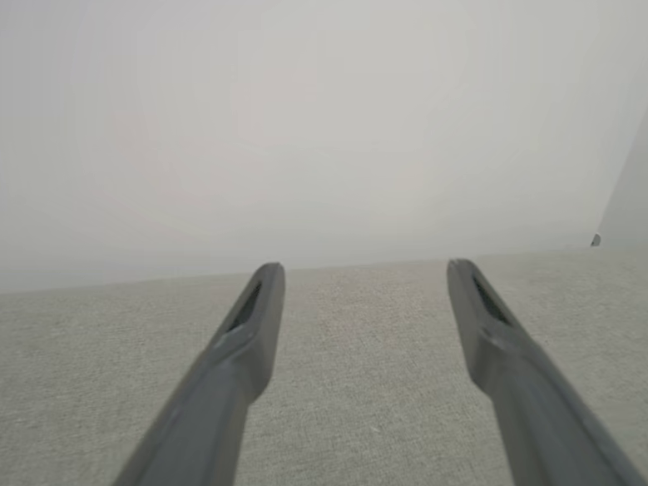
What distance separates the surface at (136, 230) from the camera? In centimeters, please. 48.9 cm
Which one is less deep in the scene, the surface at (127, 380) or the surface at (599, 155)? The surface at (127, 380)
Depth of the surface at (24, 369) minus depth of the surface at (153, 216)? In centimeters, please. -21.1 cm
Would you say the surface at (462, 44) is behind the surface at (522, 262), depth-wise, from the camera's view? Yes
